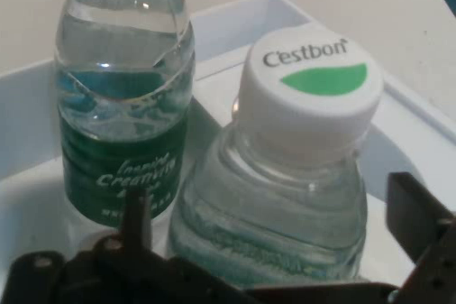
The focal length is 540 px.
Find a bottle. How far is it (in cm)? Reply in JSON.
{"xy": [124, 46], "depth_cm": 20.6}
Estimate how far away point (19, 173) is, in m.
0.326
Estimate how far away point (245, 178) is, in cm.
13.8
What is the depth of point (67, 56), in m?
0.214
